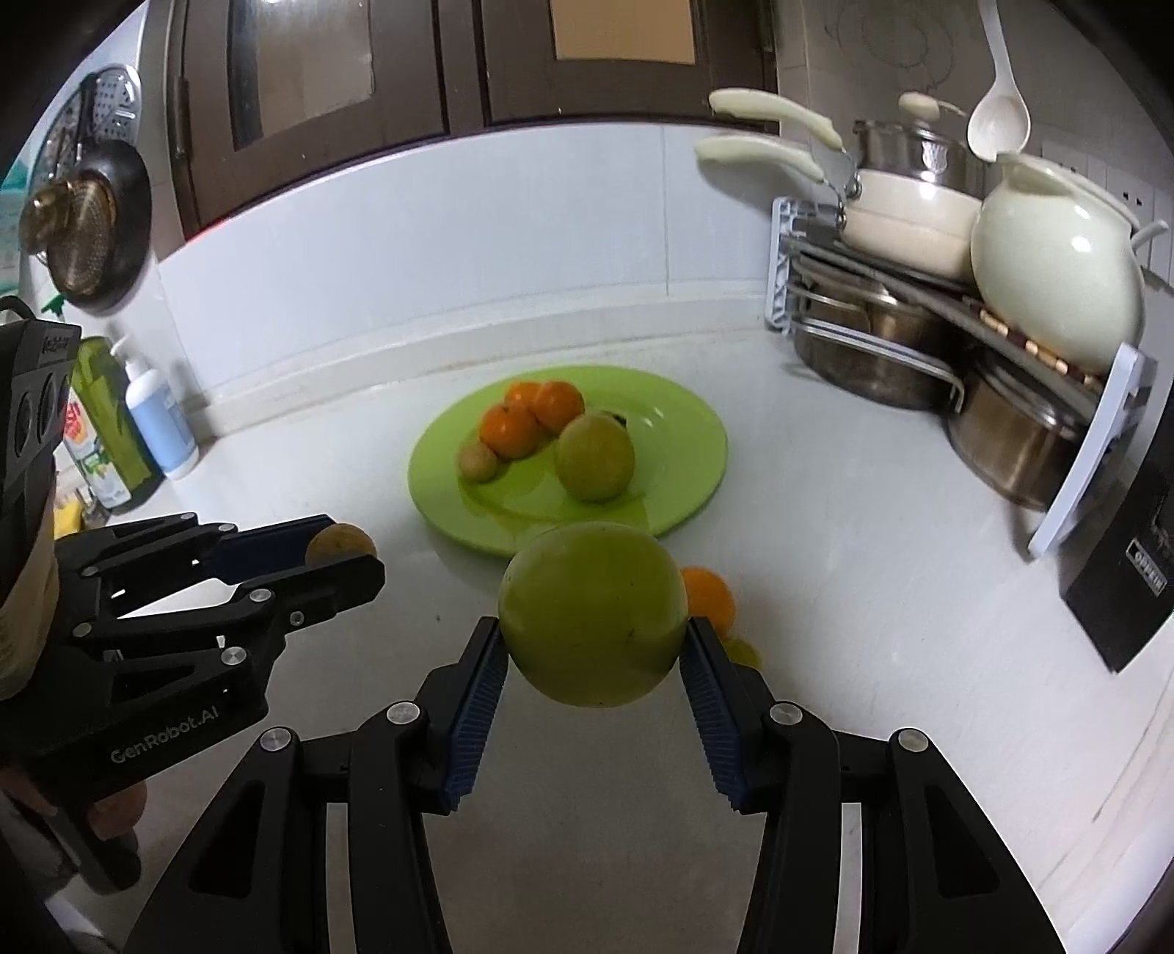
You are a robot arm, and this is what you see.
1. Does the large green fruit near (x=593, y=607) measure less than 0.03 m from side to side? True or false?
false
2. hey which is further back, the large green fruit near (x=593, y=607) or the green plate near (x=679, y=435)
Looks like the green plate.
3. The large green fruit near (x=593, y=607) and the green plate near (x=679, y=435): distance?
roughly 236 mm
